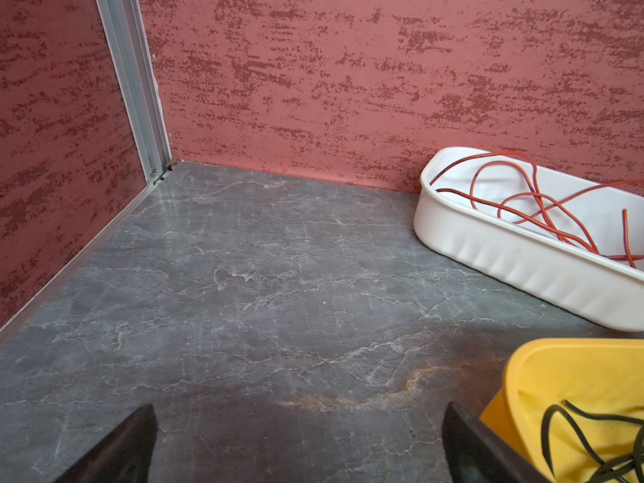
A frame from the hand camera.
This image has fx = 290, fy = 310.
Distance the end effector must still advance to draw even with the yellow tray at (628, 377)?
A. 7.1 cm
B. 3.5 cm

A

Tell me the sideways offset of the yellow tray at (628, 377) relative to the end effector.
A. left: 21.7 cm
B. right: 21.7 cm

B

